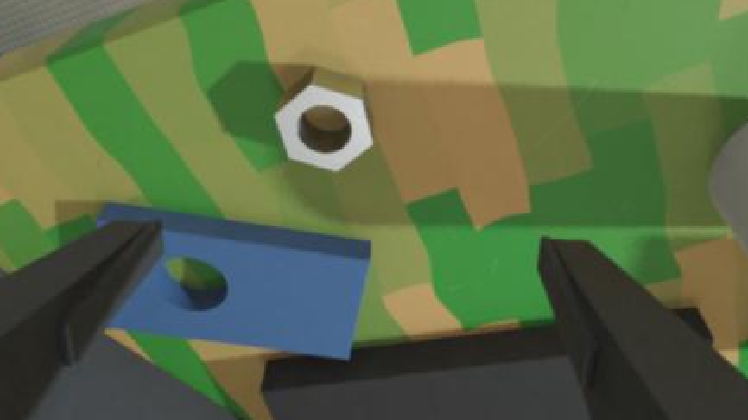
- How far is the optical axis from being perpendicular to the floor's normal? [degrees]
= 53
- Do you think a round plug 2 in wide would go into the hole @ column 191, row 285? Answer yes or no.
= no
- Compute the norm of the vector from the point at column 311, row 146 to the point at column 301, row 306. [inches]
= 3
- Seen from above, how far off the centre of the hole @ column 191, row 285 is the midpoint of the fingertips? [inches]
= 4
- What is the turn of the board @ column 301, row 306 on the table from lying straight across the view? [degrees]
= 10
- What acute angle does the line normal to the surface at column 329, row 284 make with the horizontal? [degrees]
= 90
